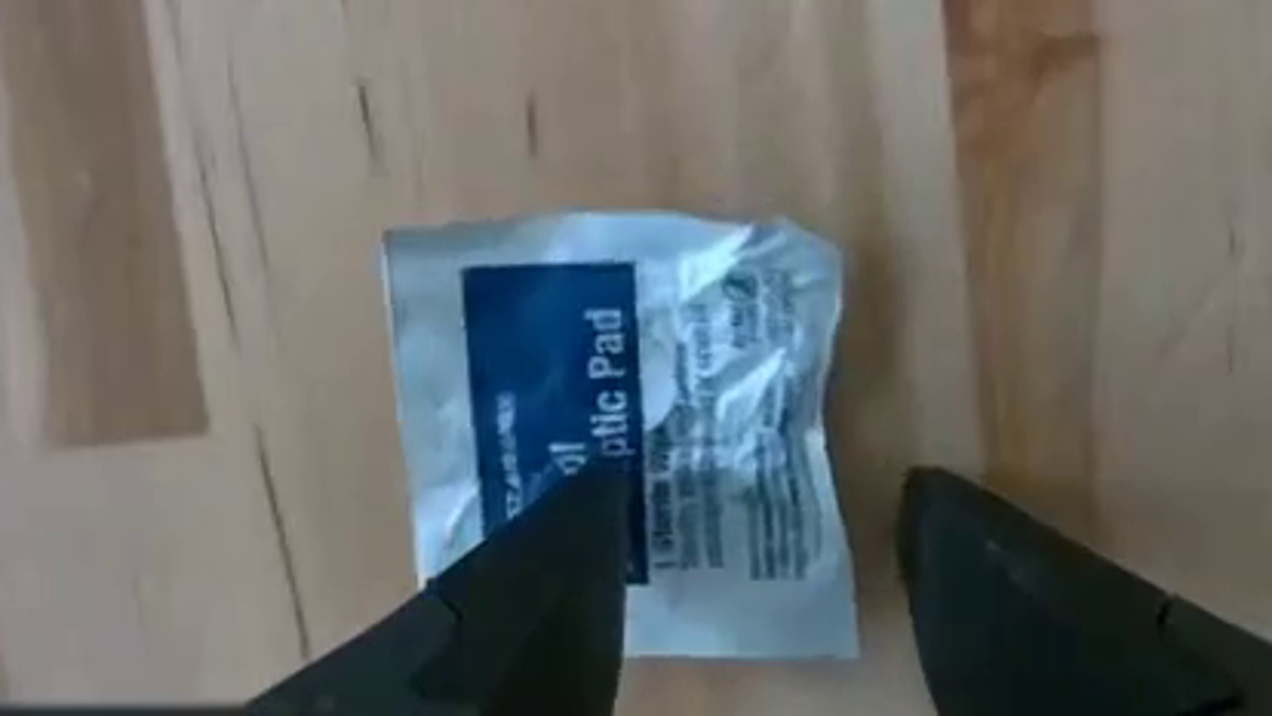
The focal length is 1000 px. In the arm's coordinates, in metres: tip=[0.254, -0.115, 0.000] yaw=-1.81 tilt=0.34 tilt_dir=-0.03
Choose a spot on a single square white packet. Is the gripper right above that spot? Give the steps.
Single square white packet: at (625, 428)
Going straight down, the gripper lands at: (785, 523)
Gap right in the image: about -0.017 m
Gap up in the image: about 0.011 m
Image right, in the arm's axes = (cos(yaw), sin(yaw)) = (cos(-1.81), sin(-1.81)) = (-0.237, -0.972)
Image up, in the arm's axes = (-sin(yaw), cos(yaw)) = (0.972, -0.237)
Move = gap right * image right + gap up * image up = -0.017 * (-0.237, -0.972) + 0.011 * (0.972, -0.237) = (0.015, 0.014) m
Goal = tip + move = (0.254, -0.115) + (0.015, 0.014) = (0.269, -0.101) m
Distance to move = sqrt(0.015^2 + 0.014^2) = 0.021 m
Lined up (within 0.02 m)? 0.021 >= 0.02, so no
